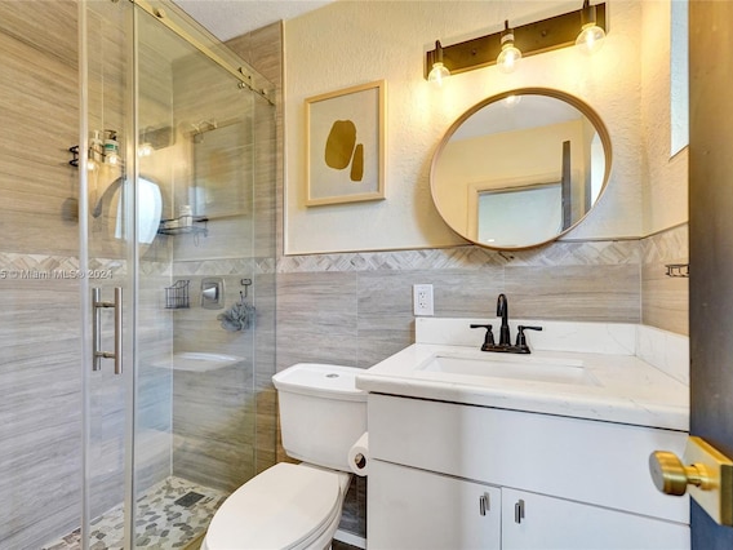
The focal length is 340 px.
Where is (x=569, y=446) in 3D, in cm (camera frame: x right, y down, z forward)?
(42, 35, 72)

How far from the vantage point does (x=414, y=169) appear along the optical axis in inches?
55.4

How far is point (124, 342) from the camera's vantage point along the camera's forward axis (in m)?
1.09

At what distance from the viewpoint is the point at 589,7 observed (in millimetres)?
1148

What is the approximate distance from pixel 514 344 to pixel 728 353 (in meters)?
0.86

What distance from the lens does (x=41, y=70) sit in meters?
1.40

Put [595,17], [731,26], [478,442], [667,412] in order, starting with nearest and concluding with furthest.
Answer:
[731,26] < [667,412] < [478,442] < [595,17]

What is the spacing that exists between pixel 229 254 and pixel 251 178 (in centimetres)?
40

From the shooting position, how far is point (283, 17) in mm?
1665

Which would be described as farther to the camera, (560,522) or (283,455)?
(283,455)

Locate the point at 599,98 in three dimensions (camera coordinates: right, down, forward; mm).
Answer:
(787, -596, 1181)

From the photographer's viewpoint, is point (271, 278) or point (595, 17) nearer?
point (595, 17)

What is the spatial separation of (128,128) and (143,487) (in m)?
1.29

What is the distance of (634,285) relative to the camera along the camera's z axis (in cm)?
114

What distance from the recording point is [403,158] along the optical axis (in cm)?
143

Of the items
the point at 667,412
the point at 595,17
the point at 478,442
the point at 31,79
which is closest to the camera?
the point at 667,412

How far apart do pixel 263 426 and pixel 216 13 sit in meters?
2.01

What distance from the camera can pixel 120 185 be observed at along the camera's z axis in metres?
1.15

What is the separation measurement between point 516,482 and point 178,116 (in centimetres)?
179

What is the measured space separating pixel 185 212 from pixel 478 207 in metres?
1.27

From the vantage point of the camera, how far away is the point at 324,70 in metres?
1.59

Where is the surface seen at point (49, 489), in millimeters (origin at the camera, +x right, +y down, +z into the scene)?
(-1330, 901, 1421)

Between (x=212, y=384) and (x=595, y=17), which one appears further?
(x=212, y=384)
